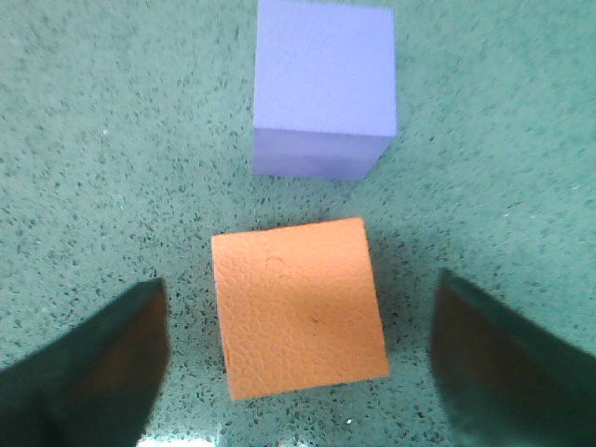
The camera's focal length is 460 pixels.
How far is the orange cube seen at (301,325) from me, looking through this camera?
Around 16.6 centimeters.

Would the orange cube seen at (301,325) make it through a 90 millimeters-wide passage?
Yes

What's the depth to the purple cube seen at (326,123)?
About 19.1 centimeters.

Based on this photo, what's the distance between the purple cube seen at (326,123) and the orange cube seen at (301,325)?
Estimated: 8.2 centimeters.

